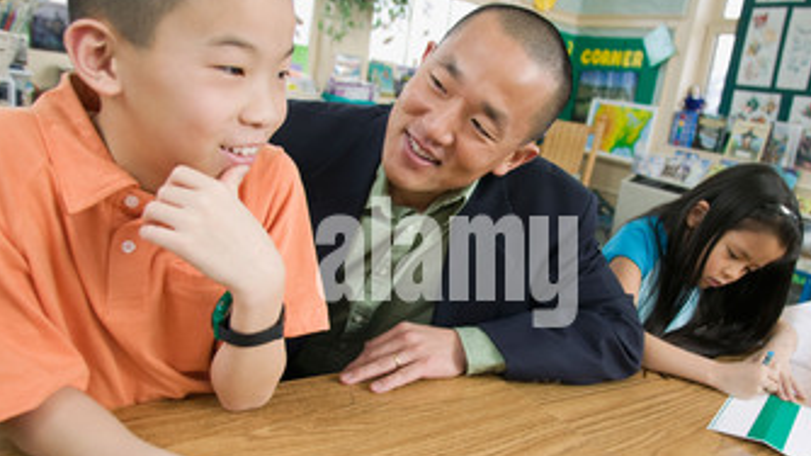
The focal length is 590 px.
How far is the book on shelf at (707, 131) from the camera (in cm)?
450.0
